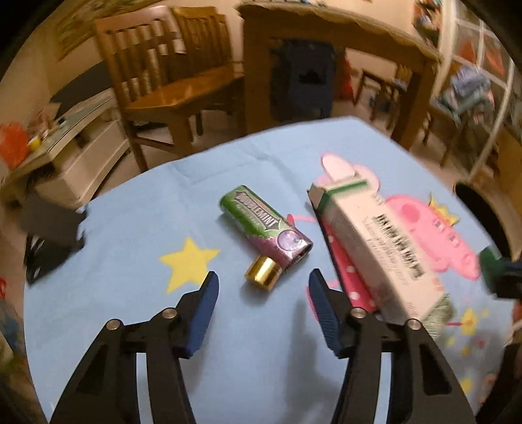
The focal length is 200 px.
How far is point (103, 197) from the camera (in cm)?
20.1
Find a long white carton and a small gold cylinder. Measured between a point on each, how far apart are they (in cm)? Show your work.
Long white carton: pixel (375, 251), depth ≈ 12.3 cm
Small gold cylinder: pixel (264, 272), depth ≈ 12.7 cm
Gap across the image ≈ 7.8 cm
Depth gap = 12.7 − 12.3 = 0.4 cm
Total distance = √(gap across the image² + depth gap²) = √(7.8² + 0.4²) = 7.8 cm
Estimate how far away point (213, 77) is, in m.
0.701
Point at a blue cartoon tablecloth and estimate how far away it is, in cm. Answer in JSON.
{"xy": [130, 248], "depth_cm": 15.8}
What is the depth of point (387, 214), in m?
0.143
